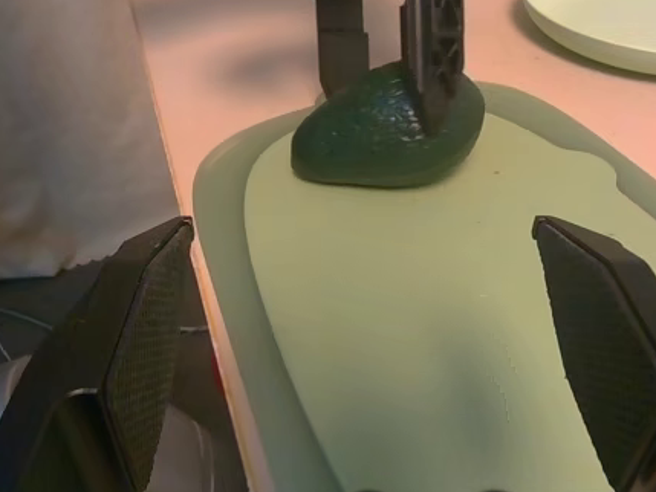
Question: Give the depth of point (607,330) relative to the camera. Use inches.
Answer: 3.9 in

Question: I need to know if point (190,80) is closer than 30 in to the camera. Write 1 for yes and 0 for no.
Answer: 1

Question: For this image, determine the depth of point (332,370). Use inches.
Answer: 8.2 in

